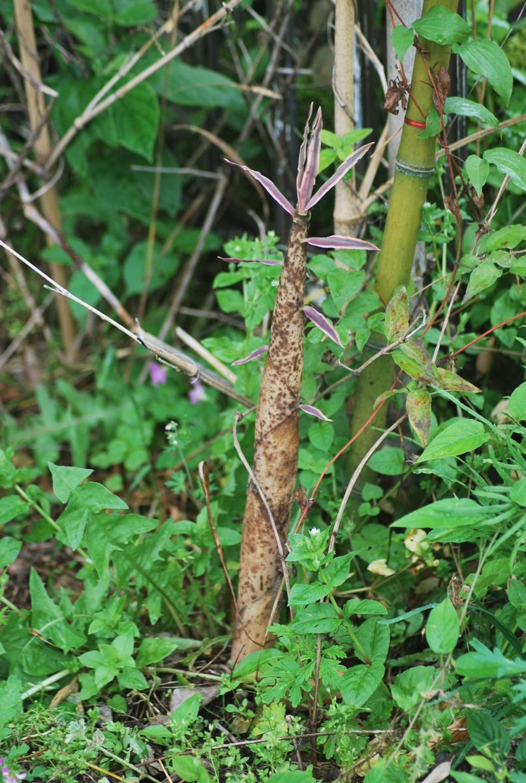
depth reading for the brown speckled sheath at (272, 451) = 117 centimeters
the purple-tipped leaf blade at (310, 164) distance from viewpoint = 104 centimeters
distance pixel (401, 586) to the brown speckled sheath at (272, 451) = 25 centimeters
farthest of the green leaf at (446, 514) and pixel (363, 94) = Pixel (363, 94)
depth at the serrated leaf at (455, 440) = 102 centimeters
